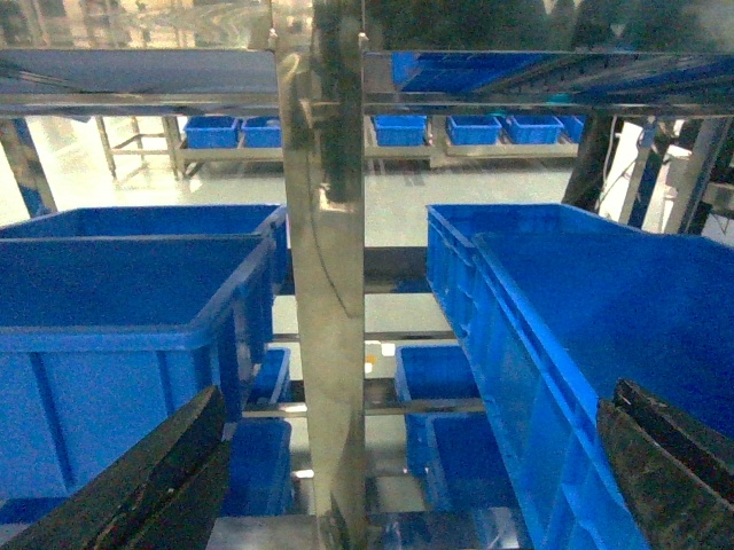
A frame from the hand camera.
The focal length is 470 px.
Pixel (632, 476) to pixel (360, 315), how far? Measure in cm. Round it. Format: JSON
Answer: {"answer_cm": 17}
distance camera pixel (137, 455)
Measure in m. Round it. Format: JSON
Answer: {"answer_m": 0.08}
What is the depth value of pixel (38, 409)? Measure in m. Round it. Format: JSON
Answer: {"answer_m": 0.37}
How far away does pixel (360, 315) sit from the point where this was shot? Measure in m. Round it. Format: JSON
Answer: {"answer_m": 0.25}
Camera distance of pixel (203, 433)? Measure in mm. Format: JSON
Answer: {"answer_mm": 88}
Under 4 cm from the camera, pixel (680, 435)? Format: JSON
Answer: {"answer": false}
